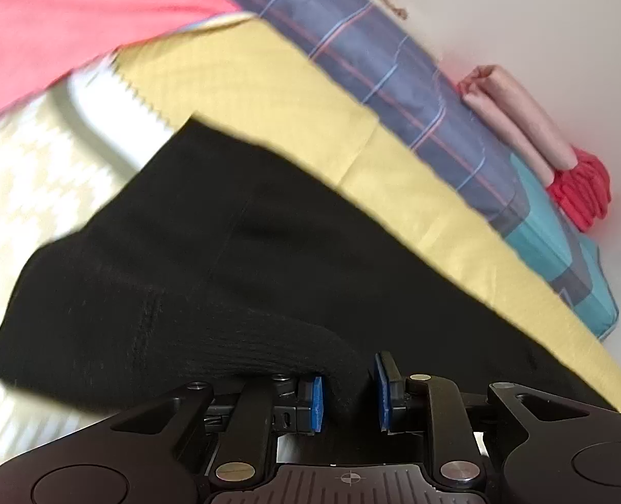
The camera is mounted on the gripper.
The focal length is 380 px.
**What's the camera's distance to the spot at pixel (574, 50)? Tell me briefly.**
The camera is 108.6 cm from the spot at pixel (574, 50).

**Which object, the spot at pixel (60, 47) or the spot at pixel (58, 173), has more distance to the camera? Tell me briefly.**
Looks like the spot at pixel (60, 47).

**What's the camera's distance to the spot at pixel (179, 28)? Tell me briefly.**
I'd estimate 32.2 cm.

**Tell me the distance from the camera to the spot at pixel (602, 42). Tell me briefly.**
101.6 cm from the camera.

